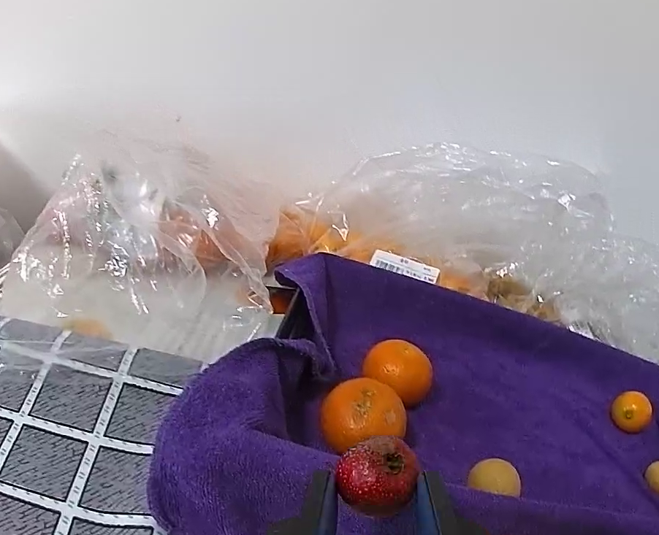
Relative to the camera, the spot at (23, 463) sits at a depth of 6 inches.
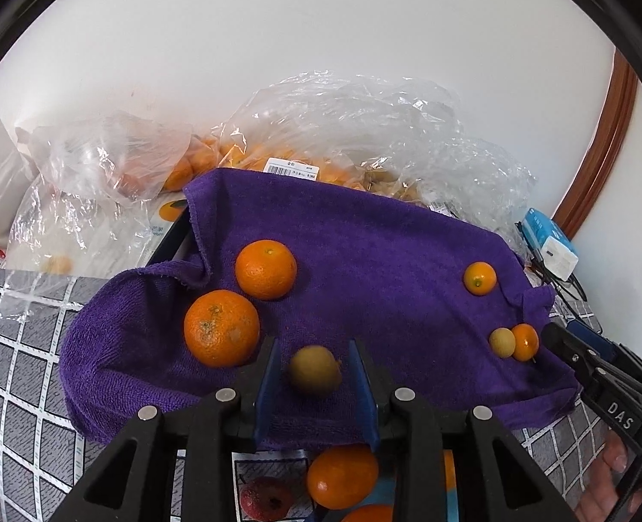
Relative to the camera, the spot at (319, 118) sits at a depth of 11 inches.
